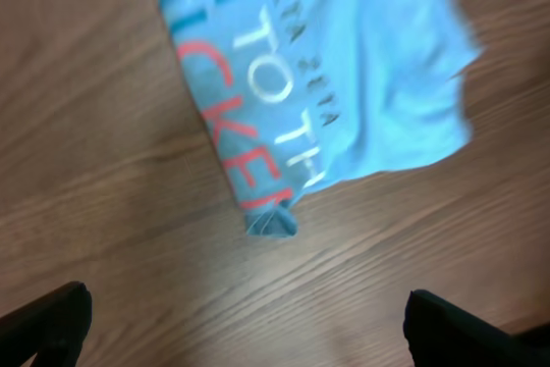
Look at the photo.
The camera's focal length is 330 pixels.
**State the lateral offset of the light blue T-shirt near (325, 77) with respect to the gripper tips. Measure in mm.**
right 60

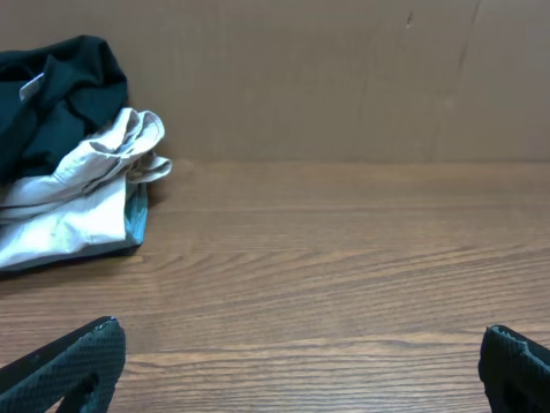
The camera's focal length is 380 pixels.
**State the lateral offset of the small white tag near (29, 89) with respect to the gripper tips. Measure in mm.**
left 244

